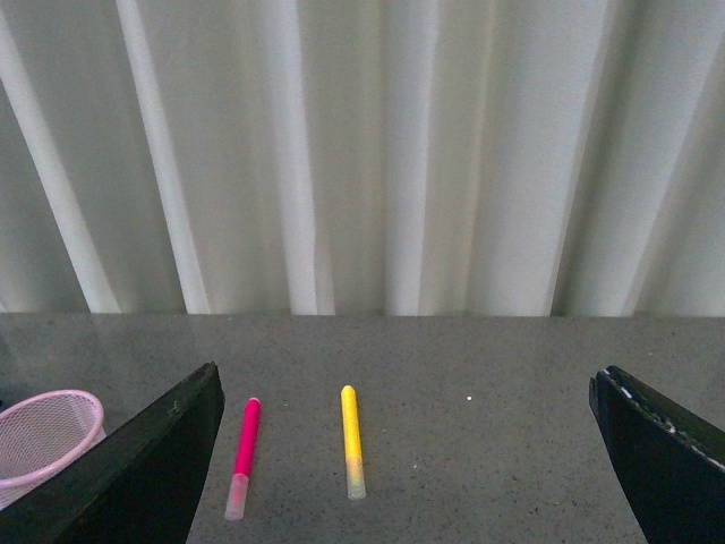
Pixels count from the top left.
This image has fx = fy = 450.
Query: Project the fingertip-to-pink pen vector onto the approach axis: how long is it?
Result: 8.3 in.
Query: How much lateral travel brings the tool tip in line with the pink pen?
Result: Left by 4.8 in.
